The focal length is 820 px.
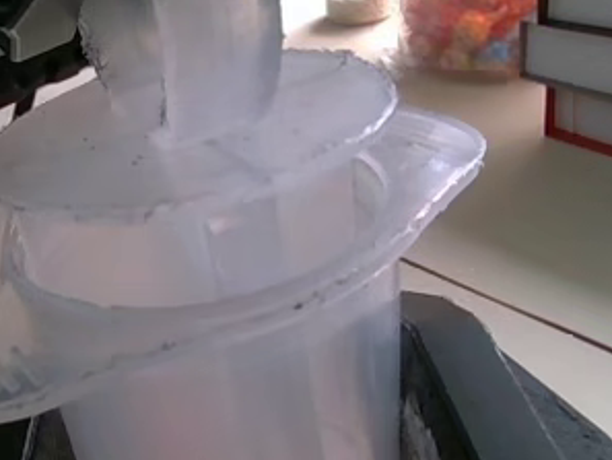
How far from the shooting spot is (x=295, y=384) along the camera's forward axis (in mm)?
71

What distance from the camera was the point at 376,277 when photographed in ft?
0.236

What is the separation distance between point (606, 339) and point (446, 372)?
0.332 m

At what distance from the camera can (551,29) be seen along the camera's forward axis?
1.584 ft

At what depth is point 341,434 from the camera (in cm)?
7.7

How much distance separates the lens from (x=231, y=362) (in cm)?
6.8

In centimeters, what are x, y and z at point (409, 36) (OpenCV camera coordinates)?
(7.3, -14.1, 63.4)

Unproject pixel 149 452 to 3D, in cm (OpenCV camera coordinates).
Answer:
(-1.4, 2.1, 7.2)

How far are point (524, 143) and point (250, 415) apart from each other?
19.89 inches

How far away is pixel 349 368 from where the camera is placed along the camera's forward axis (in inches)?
2.92

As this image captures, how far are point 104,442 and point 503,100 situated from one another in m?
0.564

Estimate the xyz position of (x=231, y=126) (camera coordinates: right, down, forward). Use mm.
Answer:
(-7, -9, 73)

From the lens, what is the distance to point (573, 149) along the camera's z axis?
540 millimetres

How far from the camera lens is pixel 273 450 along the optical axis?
7.4cm

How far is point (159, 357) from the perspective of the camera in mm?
65
